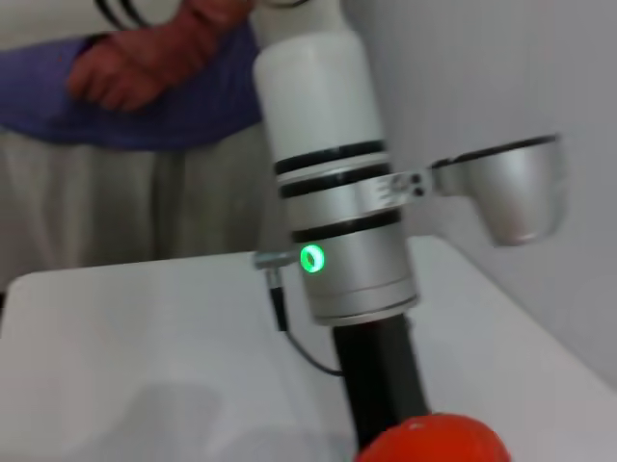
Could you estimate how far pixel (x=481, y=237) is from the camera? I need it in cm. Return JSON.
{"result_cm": 74.2}
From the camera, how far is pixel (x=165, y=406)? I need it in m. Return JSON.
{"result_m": 0.522}
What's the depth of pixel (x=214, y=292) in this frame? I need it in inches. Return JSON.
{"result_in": 27.0}
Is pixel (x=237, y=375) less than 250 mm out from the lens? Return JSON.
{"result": false}
